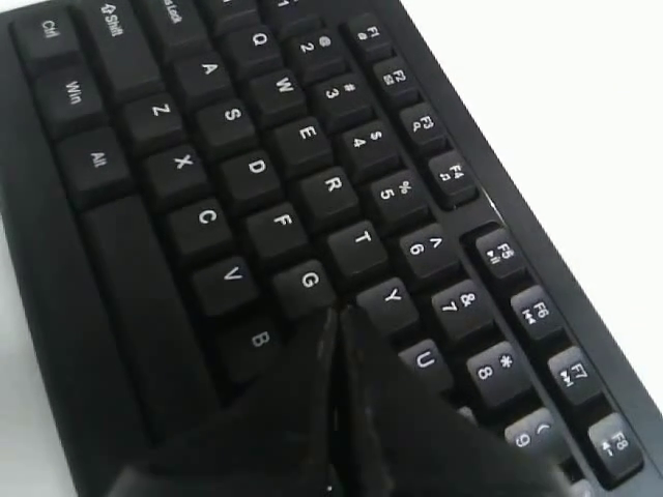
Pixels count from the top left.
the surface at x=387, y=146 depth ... 16 centimetres
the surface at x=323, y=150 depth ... 16 centimetres
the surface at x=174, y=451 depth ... 6 centimetres
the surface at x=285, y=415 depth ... 7 centimetres
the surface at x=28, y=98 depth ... 15 centimetres
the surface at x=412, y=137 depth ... 16 centimetres
